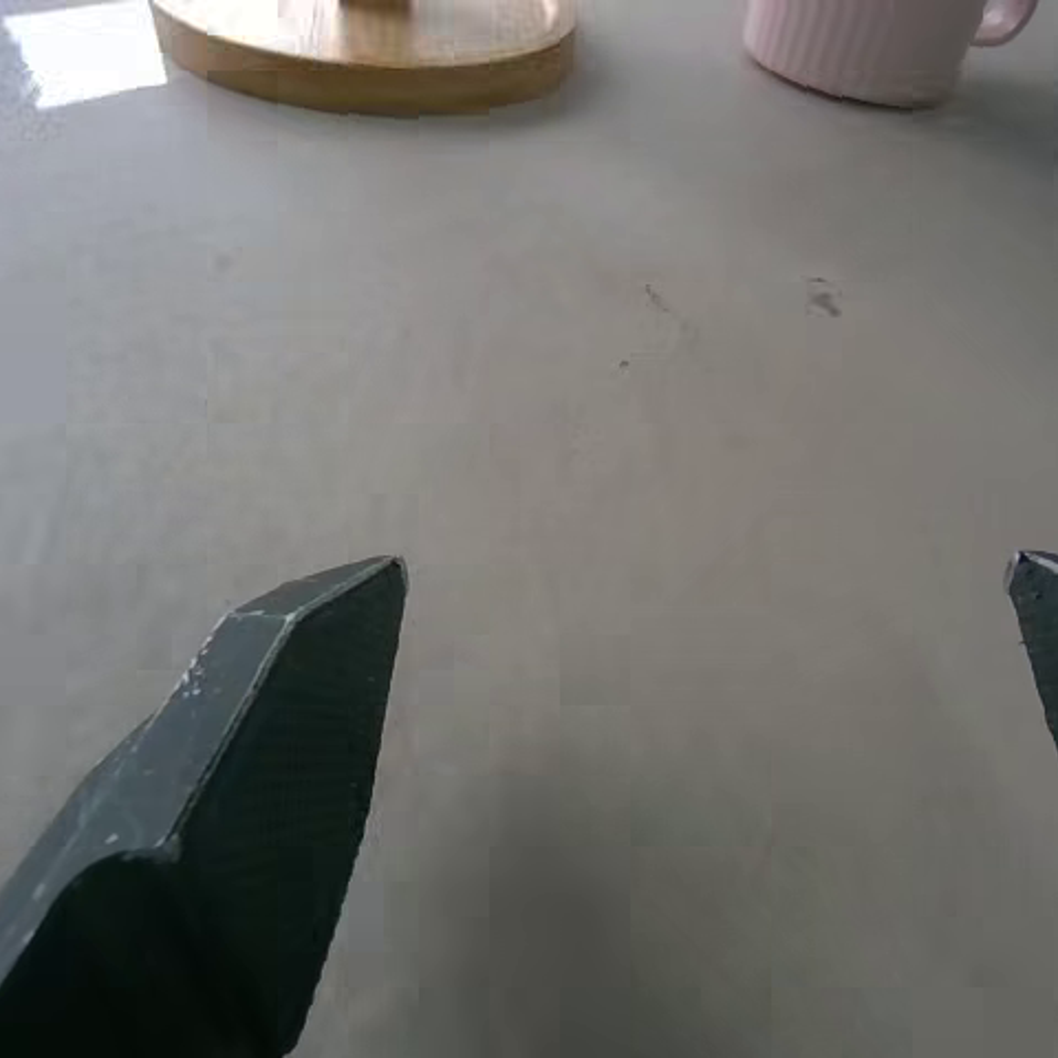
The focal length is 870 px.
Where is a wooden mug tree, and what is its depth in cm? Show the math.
Pixel: (364, 47)
Edge pixels: (170, 57), (571, 57)
Span in the image = 571 - 170 = 401 px
Actual span ≈ 11.5 cm
Depth = focal length × actual span / span in the image = 870 × 11.5 / 401 = 25.0 cm
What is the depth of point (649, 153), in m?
0.243
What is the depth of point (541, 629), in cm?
12.5
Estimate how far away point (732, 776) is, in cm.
11.3
